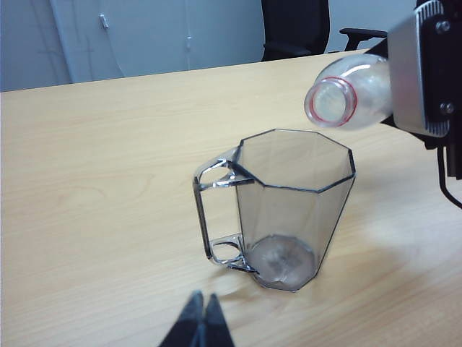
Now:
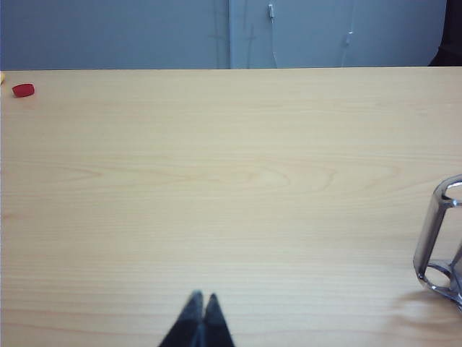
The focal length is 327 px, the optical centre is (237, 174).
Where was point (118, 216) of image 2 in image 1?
out of view
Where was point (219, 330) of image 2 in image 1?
on the gripper
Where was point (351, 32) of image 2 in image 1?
[189, 37]
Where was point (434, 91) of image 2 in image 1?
[246, 85]
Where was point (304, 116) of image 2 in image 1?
[127, 125]
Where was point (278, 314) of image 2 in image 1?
[82, 338]
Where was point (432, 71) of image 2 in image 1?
[245, 68]
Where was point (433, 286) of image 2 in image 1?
[223, 261]
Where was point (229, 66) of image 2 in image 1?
[71, 82]
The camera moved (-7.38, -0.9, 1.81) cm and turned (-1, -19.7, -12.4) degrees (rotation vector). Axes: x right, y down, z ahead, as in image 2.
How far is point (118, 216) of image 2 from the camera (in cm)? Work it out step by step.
In image 1: out of view, so can't triangulate
Estimated depth: about 32.0 cm
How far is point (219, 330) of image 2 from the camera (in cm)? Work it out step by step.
In image 1: it moves with the camera, so can't triangulate
Estimated depth: about 8.1 cm
